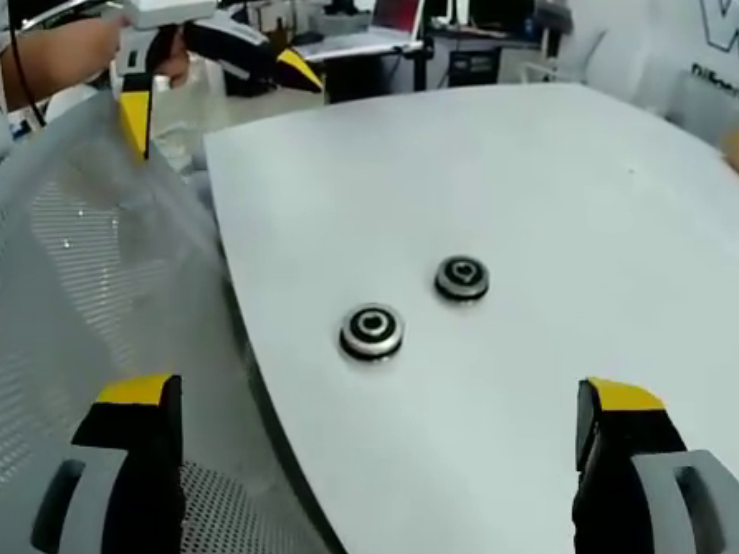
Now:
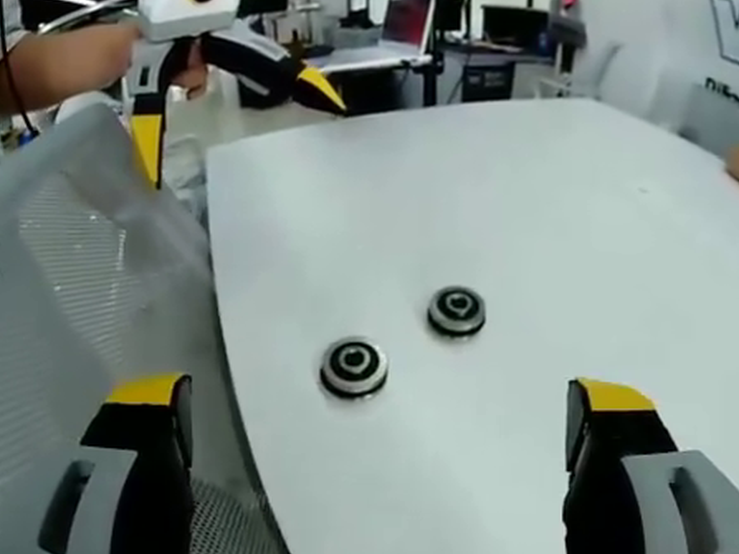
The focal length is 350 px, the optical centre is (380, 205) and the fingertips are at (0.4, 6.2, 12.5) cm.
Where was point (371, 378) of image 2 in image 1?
[389, 340]
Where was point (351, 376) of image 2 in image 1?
[370, 338]
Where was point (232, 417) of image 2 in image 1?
[250, 385]
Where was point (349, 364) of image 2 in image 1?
[368, 328]
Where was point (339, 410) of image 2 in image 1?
[360, 372]
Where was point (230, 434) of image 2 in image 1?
[252, 402]
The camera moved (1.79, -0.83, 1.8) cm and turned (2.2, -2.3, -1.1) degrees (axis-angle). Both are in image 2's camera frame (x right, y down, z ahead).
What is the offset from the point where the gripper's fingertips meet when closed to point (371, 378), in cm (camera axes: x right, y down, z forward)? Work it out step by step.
Match in image 1: (389, 340)
Lens distortion: significant, but it mostly cancels in the depth
Corrected for the turn = (389, 340) rotated by (-2.2, 2.3, 1.1) degrees = (401, 356)
Disparity in x = 401 − 371 = 30 px
Pixels from centre = 401 − 380 = 21 px
Depth = (focal length × move right − pixels from centre × move ahead) ÷ disparity = (350 × 1.79 − 21 × 1.8) ÷ 30 = (626.5 − 37.8) ÷ 30 = 588.7 ÷ 30 = 19.6 cm
Right of the camera ≈ -0.6 cm
Down from the camera ≈ 10.6 cm
Offset = (right, down, depth) − fingertips = (-0.6, 10.6, 19.6) − (0.4, 6.2, 12.5) = (-1.0, 4.4, 7.1) cm
Between the fingers? no
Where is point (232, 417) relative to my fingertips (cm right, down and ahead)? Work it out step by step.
Match in image 1: (250, 385)
Lens distortion: too large to triangulate
Depth by eye ≈ 18.7 cm
Right of the camera ≈ -9.9 cm
Down from the camera ≈ 14.1 cm
Offset = (right, down, depth) − fingertips = (-9.9, 14.1, 18.7) − (0.4, 6.2, 12.5) = (-10.3, 7.9, 6.2) cm
Between the fingers? no
